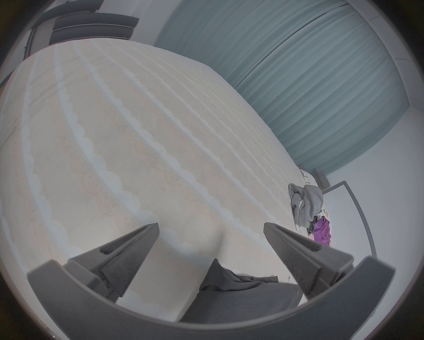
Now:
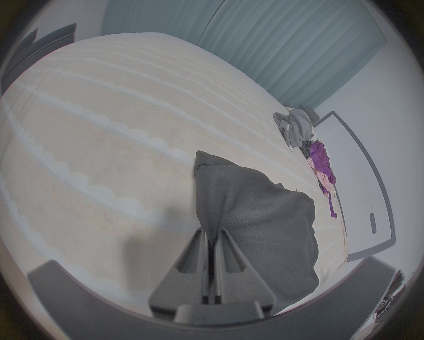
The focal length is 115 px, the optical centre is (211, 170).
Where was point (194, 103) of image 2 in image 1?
[219, 177]
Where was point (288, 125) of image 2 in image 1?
[301, 201]
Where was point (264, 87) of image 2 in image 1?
[285, 144]
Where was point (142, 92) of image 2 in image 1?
[168, 151]
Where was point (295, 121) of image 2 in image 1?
[309, 199]
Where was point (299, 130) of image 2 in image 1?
[310, 211]
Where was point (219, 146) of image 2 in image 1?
[230, 240]
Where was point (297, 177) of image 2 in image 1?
hidden
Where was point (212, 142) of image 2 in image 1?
[224, 235]
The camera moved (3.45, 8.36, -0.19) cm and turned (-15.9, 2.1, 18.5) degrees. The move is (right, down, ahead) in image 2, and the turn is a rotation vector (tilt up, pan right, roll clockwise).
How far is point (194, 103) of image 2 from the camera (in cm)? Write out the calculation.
Match in image 1: (219, 177)
Lens distortion: too large to triangulate
Depth ~ 20.4 cm
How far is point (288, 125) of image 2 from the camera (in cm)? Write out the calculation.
Match in image 1: (301, 201)
Lens distortion: too large to triangulate
Depth ~ 39.3 cm
